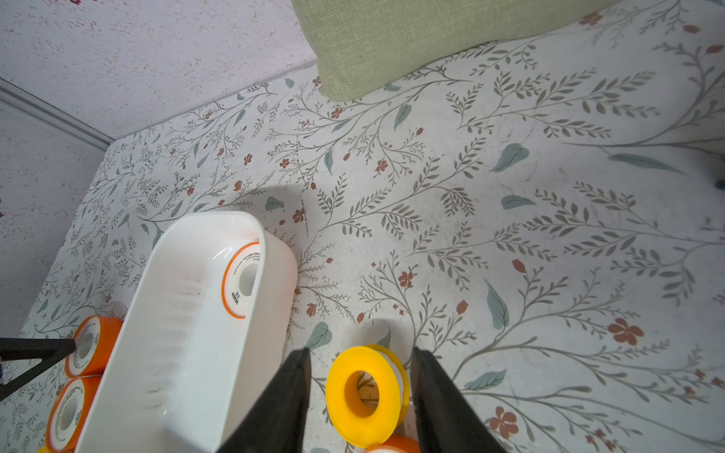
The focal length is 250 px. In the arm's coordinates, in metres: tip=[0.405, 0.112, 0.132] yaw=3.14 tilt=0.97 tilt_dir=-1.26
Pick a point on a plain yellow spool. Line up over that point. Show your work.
Plain yellow spool: at (366, 425)
Spot straight below the gripper: (424, 357)
Error right in the picture ≈ -0.039 m
Error up in the picture ≈ -0.039 m
Picture right, in the arm's axes = (cos(yaw), sin(yaw)) = (cos(3.14), sin(3.14)) = (-1.000, 0.002)
Picture up, in the arm's axes = (-sin(yaw), cos(yaw)) = (-0.002, -1.000)
Move = error right × picture right + error up × picture up = -0.039 × (-1.000, 0.002) + (-0.039) × (-0.002, -1.000) = (0.039, 0.039) m
New position = tip + move = (0.405, 0.112) + (0.039, 0.039) = (0.444, 0.151) m
Length of the move = √(0.039² + 0.039²) = 0.055 m
Lined up before moving (within 0.02 m)? 0.055 ≥ 0.02, so no
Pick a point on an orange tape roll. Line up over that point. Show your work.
Orange tape roll: at (96, 334)
Spot straight below the gripper: (424, 357)
Error right in the picture ≈ -0.431 m
Error up in the picture ≈ 0.019 m
Picture right, in the arm's axes = (cos(yaw), sin(yaw)) = (cos(3.14), sin(3.14)) = (-1.000, 0.002)
Picture up, in the arm's axes = (-sin(yaw), cos(yaw)) = (-0.002, -1.000)
Move = error right × picture right + error up × picture up = -0.431 × (-1.000, 0.002) + 0.019 × (-0.002, -1.000) = (0.431, -0.020) m
New position = tip + move = (0.405, 0.112) + (0.431, -0.020) = (0.836, 0.092) m
Length of the move = √(0.431² + (-0.020)²) = 0.431 m
Lined up before moving (within 0.02 m)? 0.431 ≥ 0.02, so no
